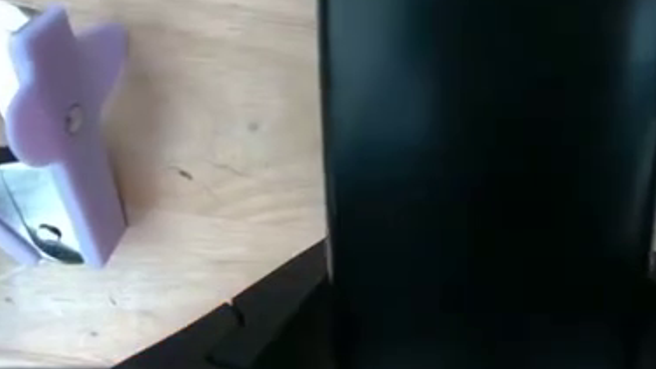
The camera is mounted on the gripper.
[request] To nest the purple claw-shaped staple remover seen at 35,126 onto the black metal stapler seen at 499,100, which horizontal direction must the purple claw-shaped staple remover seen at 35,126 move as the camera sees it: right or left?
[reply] Right.
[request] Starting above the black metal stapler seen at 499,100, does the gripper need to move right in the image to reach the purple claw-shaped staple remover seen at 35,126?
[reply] No.
